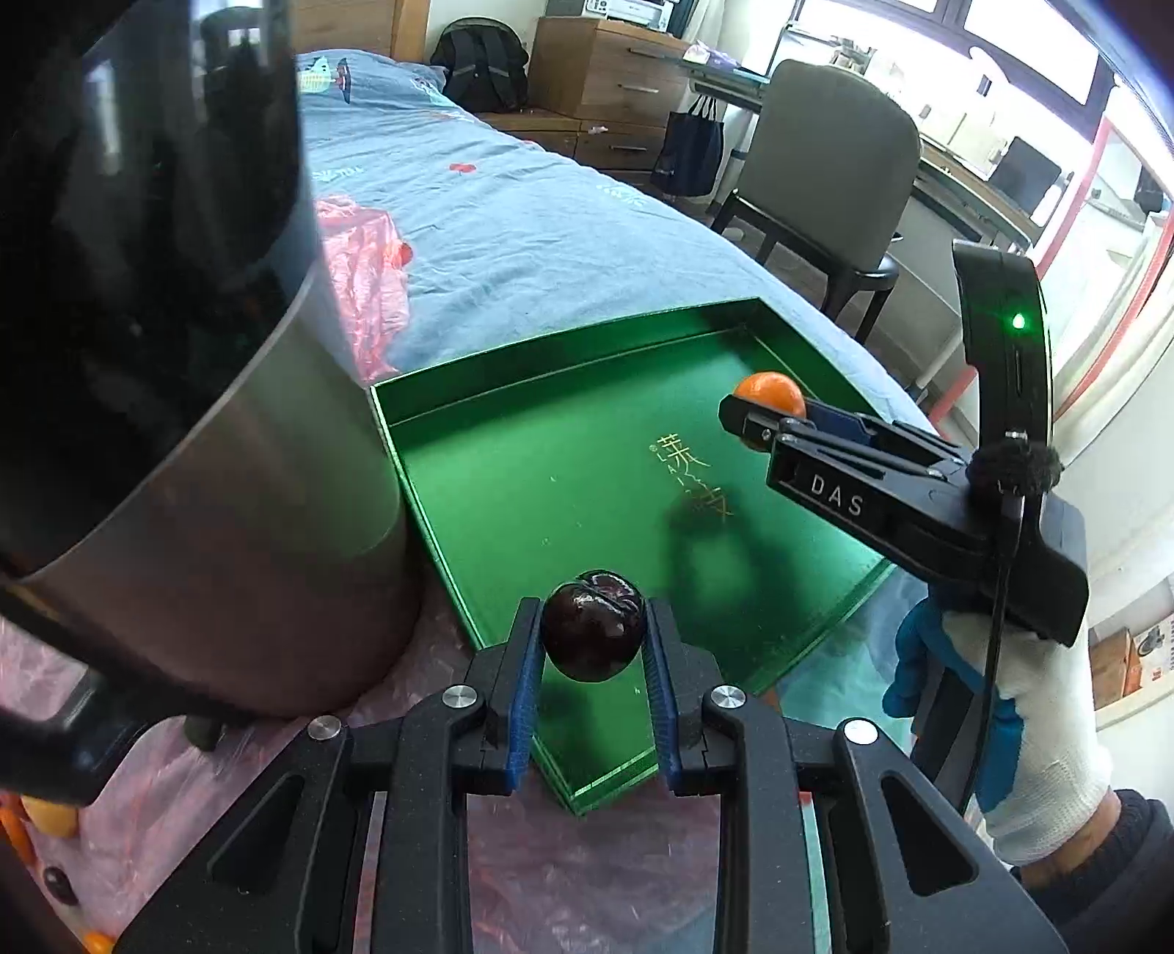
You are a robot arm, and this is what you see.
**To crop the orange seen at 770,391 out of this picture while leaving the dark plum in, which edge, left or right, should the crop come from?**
Right

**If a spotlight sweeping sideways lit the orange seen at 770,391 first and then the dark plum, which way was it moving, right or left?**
Left

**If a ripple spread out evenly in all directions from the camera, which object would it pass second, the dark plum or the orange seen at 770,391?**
The orange

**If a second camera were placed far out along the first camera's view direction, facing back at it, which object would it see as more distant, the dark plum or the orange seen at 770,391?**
The dark plum

